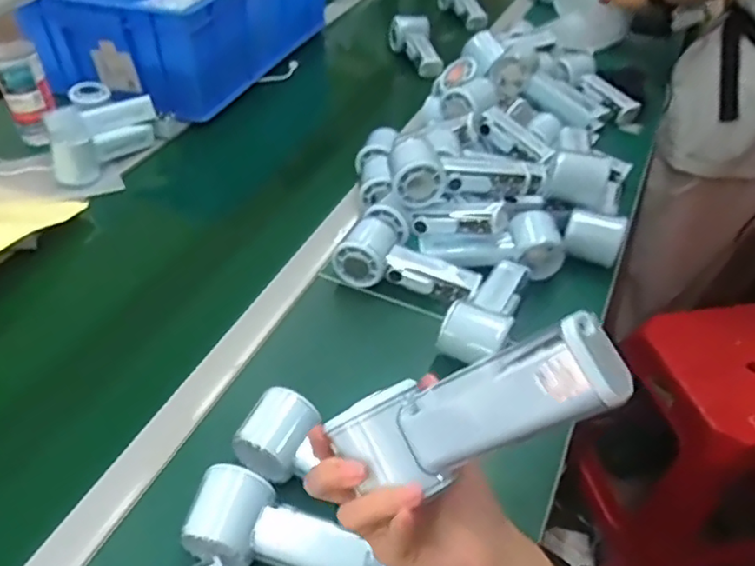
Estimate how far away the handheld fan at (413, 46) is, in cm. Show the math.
Edges: (403, 15), (426, 79)
True span ≈ 12.0 cm
Span in pixels = √((426 − 403)² + (79 − 15)²) = 68 px
Focal length ≈ 600 px
Distance from the camera = focal length × true span ÷ span in pixels = 600 × 12.0 ÷ 68 = 105.9 cm
